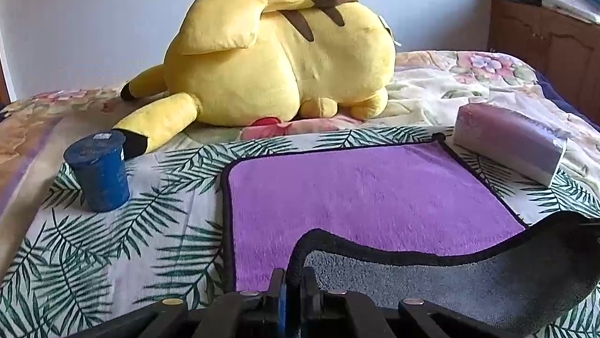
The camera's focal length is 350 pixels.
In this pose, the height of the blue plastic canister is 63 millimeters.
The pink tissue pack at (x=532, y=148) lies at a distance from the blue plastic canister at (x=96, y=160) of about 484 millimeters.
